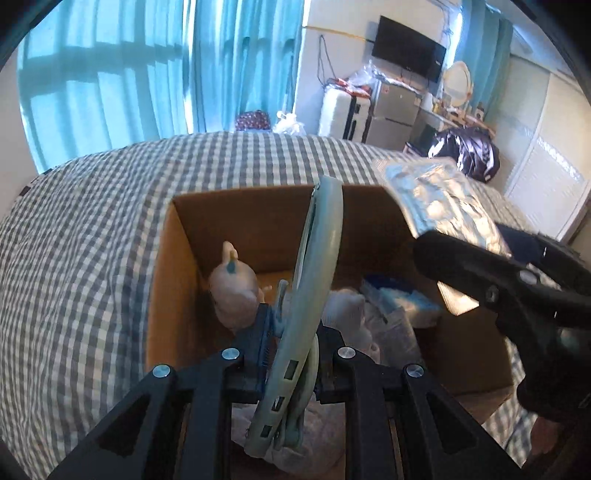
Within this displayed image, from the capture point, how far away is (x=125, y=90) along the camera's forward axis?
640 millimetres

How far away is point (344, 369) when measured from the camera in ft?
0.239

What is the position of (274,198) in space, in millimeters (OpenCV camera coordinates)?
(-8, -37, 152)

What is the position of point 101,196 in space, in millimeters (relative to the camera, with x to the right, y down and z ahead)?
(-299, -91, 270)

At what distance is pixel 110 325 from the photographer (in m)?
0.160

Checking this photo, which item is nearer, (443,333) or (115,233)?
(443,333)

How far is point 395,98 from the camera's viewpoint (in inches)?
50.03

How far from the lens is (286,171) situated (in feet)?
1.017

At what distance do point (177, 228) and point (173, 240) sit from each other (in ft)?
0.042

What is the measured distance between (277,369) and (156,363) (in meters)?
0.061

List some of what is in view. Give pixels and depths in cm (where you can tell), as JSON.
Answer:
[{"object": "cardboard box", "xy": [259, 220], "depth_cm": 16.5}, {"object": "pale green hanger", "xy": [318, 266]}, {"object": "bed", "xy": [92, 220], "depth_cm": 23.8}]

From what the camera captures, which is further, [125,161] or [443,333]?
[125,161]

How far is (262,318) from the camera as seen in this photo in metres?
0.102

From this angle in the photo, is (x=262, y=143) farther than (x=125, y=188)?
Yes

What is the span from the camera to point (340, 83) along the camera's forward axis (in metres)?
1.357

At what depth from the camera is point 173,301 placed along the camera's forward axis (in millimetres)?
120

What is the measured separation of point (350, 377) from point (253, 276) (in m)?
0.113

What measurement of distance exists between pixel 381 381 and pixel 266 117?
6.907 feet
